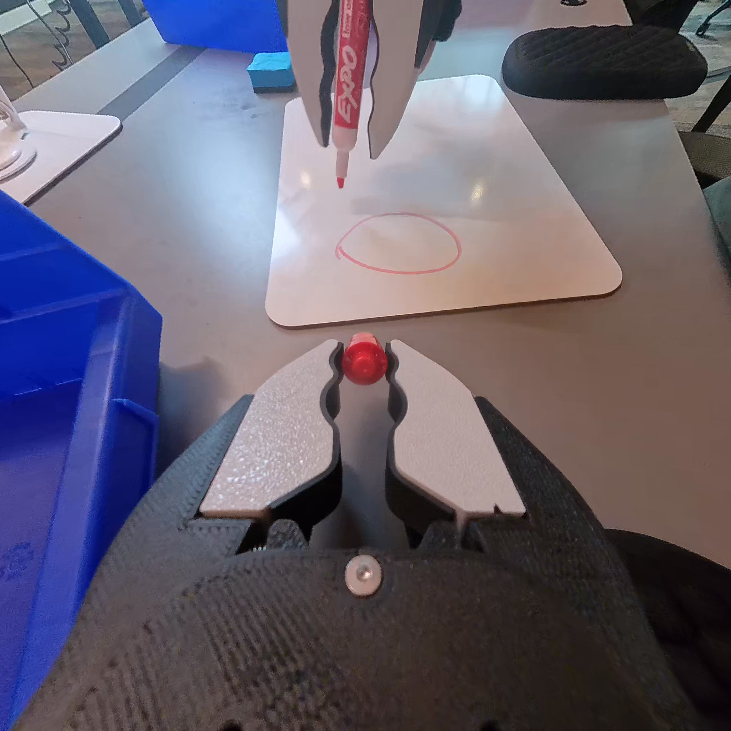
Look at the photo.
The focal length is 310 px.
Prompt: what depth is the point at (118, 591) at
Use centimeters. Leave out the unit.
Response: 5.1

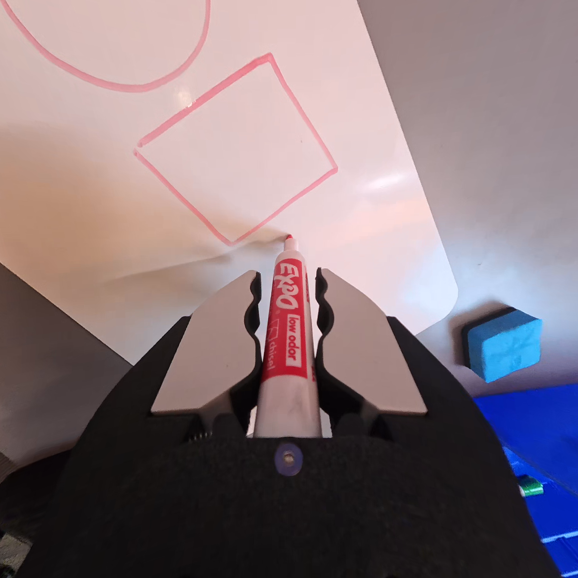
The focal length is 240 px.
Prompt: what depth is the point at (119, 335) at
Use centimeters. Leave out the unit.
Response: 16.6

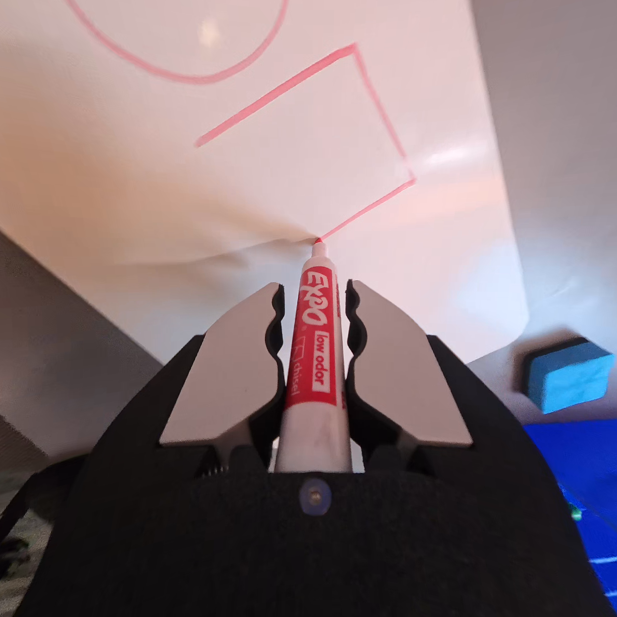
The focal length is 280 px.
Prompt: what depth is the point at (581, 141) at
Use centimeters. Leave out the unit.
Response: 13.7

